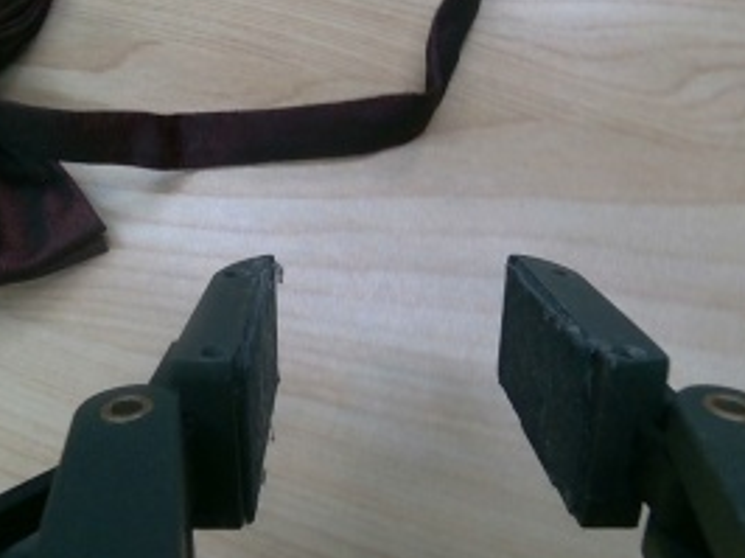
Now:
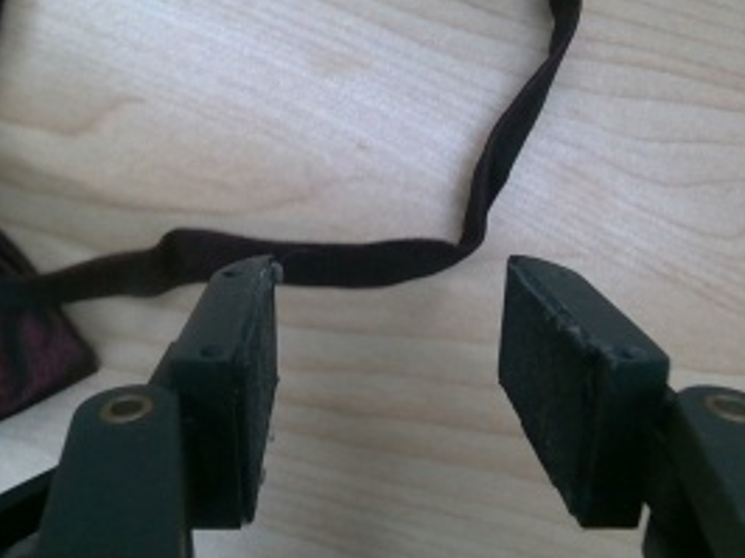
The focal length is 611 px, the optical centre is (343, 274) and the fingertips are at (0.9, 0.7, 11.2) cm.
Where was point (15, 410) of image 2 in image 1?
[31, 268]
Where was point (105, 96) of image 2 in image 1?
[127, 42]
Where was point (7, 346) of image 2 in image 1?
[28, 215]
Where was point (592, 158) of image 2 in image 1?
[527, 46]
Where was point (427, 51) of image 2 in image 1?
out of view
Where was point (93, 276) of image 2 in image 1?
[106, 132]
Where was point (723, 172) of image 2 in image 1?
[644, 45]
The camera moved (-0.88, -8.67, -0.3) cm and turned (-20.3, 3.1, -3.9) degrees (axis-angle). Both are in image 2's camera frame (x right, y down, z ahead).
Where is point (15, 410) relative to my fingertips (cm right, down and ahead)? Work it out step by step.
Same point in image 1: (31, 268)
Lens distortion: small
With the camera's turn undone = (31, 268) rotated by (20.3, -3.1, 3.9) degrees = (-30, 11)
Shift in y = 11 - 410 = -399 px
Pixels from centre = 11 - 274 = -263 px
Depth = (focal length * move down - pixels from centre * move ahead) / shift = (611 * (-8.67) - (-263) * (-0.3)) / (-399) = (-5297.37 - 78.9) / (-399) = -5376.27 / (-399) = 13.5 cm
Right of the camera = (x - centre x) * depth / focal length = (15 - 343) * 13.5 / 611 = -7.2 cm
Down from the camera = (y - centre y) * depth / focal length = (410 - 274) * 13.5 / 611 = 3.0 cm
From the fingertips = (right, down, depth) - fingertips = (-7.2, 3.0, 13.5) - (0.9, 0.7, 11.2) = (-8.1, 2.3, 2.3) cm
Between the fingers? no
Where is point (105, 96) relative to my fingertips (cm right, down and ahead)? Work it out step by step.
Same point in image 1: (127, 42)
Lens distortion: small
With the camera's turn undone = (127, 42) rotated by (20.3, -3.1, 3.9) degrees = (59, -291)
Shift in y = -291 - 96 = -387 px
Pixels from centre = -291 - 274 = -565 px
Depth = (focal length * move down - pixels from centre * move ahead) / shift = (611 * (-8.67) - (-565) * (-0.3)) / (-387) = (-5297.37 - 169.5) / (-387) = -5466.87 / (-387) = 14.1 cm
Right of the camera = (x - centre x) * depth / focal length = (105 - 343) * 14.1 / 611 = -5.5 cm
Down from the camera = (y - centre y) * depth / focal length = (96 - 274) * 14.1 / 611 = -4.1 cm
From the fingertips = (right, down, depth) - fingertips = (-5.5, -4.1, 14.1) - (0.9, 0.7, 11.2) = (-6.4, -4.8, 2.9) cm
Between the fingers? no
